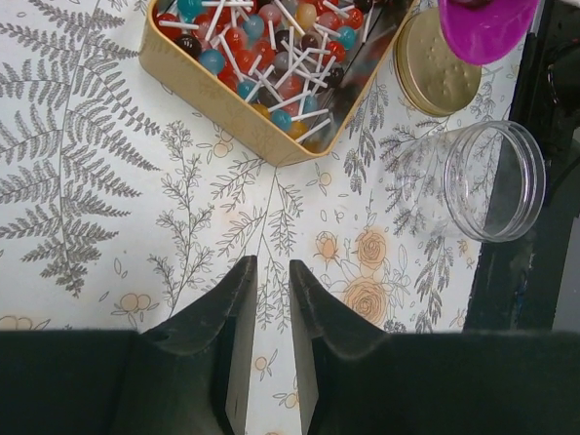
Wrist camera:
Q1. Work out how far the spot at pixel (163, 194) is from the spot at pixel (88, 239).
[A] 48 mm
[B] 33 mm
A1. [A]

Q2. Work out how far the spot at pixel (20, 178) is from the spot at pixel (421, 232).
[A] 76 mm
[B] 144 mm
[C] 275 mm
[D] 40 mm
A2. [C]

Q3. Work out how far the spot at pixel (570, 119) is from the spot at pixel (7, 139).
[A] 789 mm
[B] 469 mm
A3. [B]

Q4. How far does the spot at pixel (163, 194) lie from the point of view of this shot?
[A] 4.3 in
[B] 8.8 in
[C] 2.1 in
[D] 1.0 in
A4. [B]

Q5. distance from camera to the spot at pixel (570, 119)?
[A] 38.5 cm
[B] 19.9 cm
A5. [A]

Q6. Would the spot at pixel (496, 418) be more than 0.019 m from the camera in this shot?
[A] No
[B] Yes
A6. [B]

